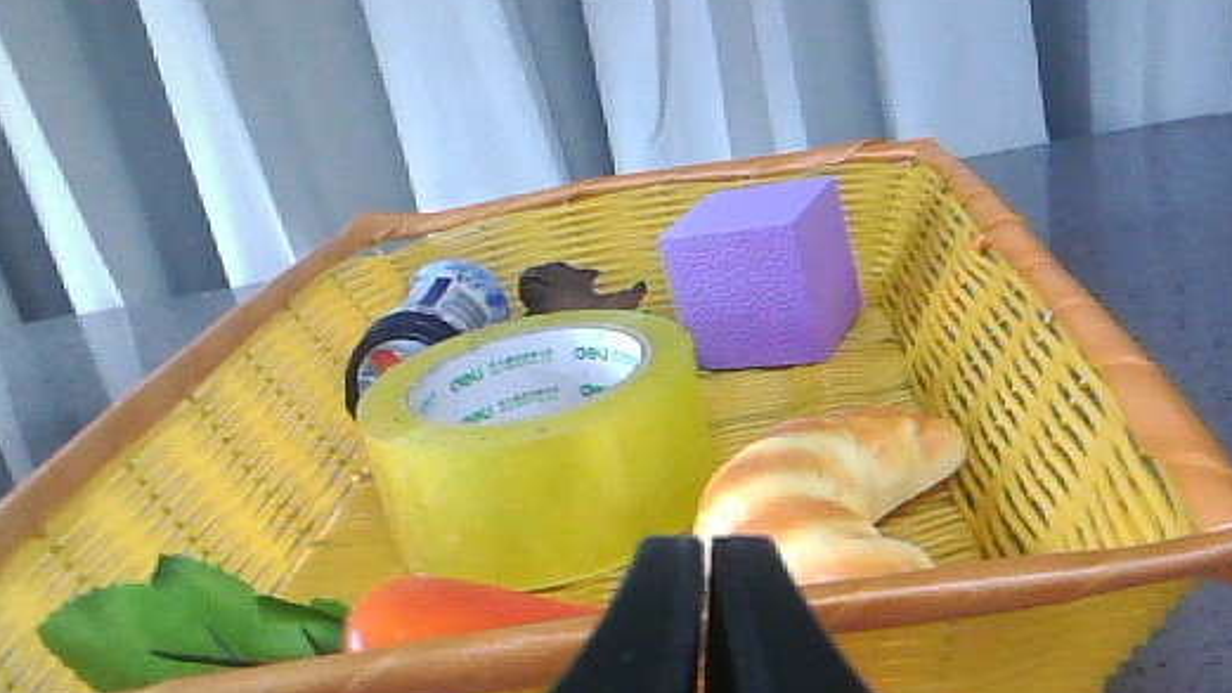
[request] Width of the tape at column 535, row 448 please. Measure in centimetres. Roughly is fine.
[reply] ~11 centimetres.
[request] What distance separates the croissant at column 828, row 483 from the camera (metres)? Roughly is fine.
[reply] ~0.31 metres.
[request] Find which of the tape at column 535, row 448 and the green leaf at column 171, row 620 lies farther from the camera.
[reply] The tape.
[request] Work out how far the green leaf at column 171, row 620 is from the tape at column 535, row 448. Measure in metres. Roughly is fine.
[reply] ~0.11 metres.
